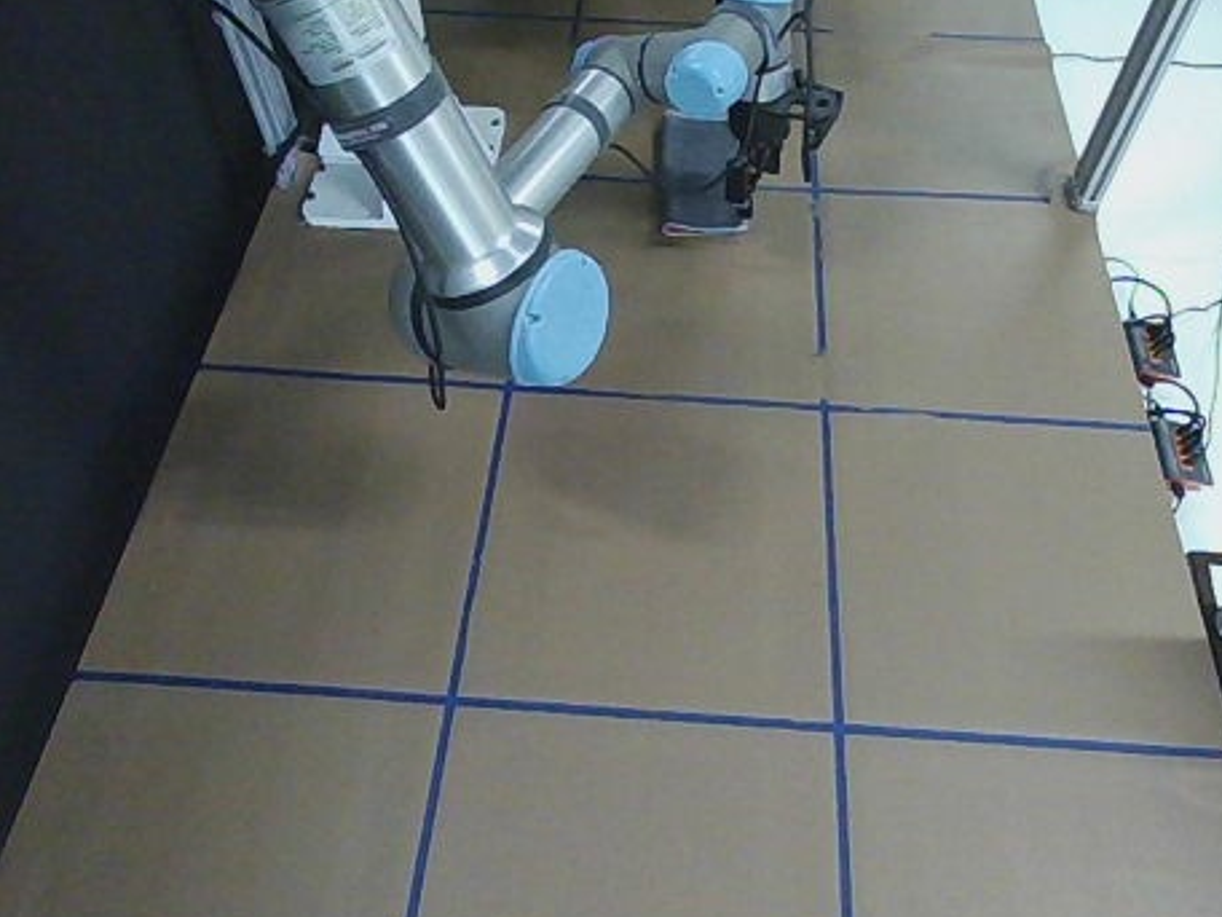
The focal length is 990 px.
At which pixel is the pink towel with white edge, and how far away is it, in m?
(698, 154), 1.500 m
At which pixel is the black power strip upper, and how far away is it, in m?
(1150, 339), 1.378 m
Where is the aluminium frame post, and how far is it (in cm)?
(1161, 54), 121.4 cm
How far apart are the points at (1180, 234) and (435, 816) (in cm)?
138.8
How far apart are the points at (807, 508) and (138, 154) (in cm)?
93.4
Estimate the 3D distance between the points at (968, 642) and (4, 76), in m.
1.124
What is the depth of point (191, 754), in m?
0.993
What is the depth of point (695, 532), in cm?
113.9
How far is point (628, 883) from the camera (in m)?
0.926
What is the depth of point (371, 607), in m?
1.084
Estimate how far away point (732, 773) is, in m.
0.983
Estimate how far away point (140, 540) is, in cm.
112.9
